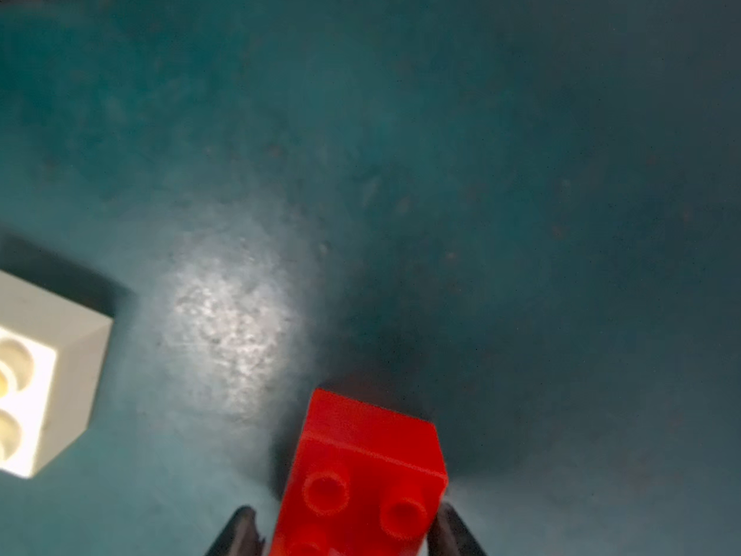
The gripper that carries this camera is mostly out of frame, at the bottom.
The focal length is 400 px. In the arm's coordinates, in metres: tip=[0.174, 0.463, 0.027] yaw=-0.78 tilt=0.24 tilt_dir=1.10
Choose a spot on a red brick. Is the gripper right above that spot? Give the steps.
Red brick: pixel (364, 446)
Where the gripper would land: (334, 531)
Offset right in the picture ≈ 0.007 m
Offset up in the picture ≈ 0.028 m
Picture right, in the arm's axes = (cos(yaw), sin(yaw)) = (cos(-0.78), sin(-0.78)) = (0.711, -0.703)
Picture up, in the arm's axes = (-sin(yaw), cos(yaw)) = (0.703, 0.711)
Move = offset right × picture right + offset up × picture up = 0.007 × (0.711, -0.703) + 0.028 × (0.703, 0.711) = (0.025, 0.015) m
Goal = tip + move = (0.174, 0.463) + (0.025, 0.015) = (0.199, 0.478) m
Length of the move = √(0.025² + 0.015²) = 0.029 m
Lined up (within 0.02 m)? 0.029 ≥ 0.02, so no
